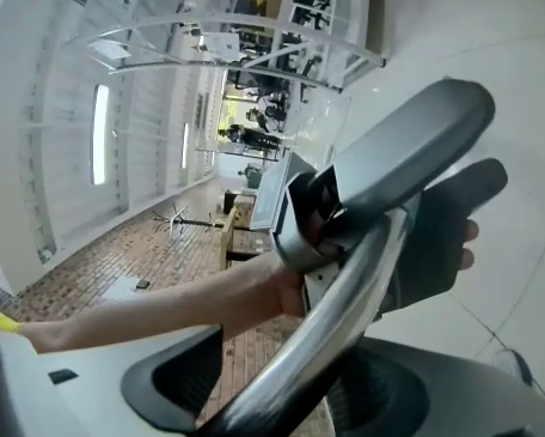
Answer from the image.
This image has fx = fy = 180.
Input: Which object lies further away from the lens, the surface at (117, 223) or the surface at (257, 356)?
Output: the surface at (117, 223)
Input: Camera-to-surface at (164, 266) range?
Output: ~1.59 metres
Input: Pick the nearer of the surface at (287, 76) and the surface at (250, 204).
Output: the surface at (287, 76)
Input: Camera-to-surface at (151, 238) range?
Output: ~2.07 metres
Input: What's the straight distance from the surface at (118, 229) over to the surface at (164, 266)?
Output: ~1.32 metres
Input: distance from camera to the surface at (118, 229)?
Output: ~2.15 metres
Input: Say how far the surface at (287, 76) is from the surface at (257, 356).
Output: ~1.99 metres
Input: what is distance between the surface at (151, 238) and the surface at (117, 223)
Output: ~0.83 metres
